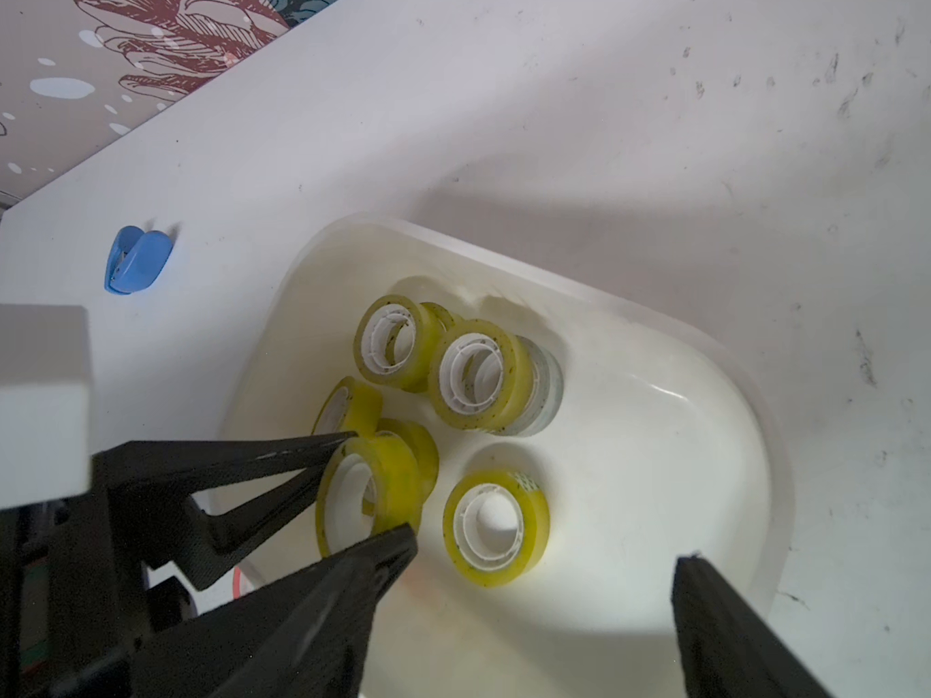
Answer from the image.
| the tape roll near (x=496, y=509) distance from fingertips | 6 inches |
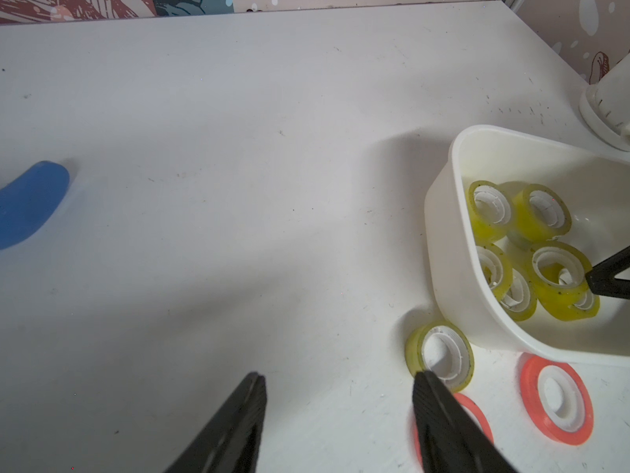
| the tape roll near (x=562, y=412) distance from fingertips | 8 inches |
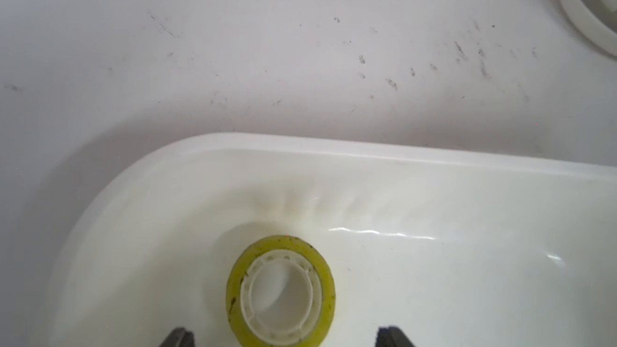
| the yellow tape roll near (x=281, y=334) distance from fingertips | 2 inches |
